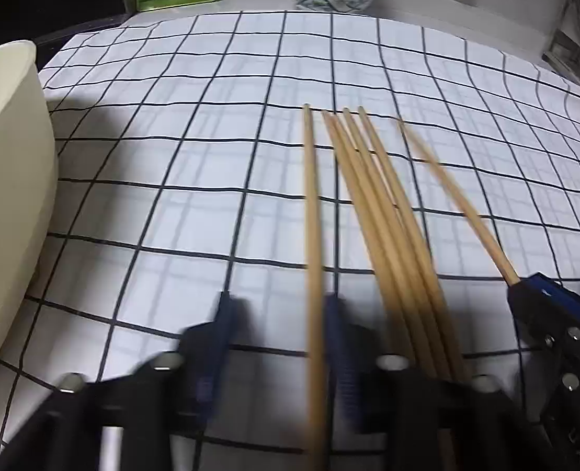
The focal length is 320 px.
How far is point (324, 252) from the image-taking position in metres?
0.145

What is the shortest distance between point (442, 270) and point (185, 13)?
41.7 centimetres

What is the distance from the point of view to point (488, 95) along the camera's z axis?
0.785 feet

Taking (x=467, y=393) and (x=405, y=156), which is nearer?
(x=467, y=393)

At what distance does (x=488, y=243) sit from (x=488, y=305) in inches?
1.43

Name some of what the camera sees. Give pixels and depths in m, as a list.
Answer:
- checked cloth (185, 164): 0.172 m

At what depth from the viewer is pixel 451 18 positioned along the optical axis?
35.2 centimetres

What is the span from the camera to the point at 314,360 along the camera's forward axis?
11.9 centimetres

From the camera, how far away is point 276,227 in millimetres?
152

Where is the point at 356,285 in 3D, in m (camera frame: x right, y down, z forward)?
(0.029, 0.022, 0.137)

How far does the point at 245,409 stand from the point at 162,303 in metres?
0.056

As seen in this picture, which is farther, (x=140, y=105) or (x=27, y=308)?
(x=140, y=105)

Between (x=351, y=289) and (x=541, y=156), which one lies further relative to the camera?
(x=541, y=156)

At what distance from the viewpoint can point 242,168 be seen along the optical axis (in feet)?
0.562

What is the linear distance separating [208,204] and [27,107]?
0.349 ft

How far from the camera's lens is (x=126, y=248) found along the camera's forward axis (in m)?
0.142

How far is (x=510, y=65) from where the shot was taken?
0.803 feet

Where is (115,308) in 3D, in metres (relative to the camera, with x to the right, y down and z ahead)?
(-0.077, 0.033, 0.125)
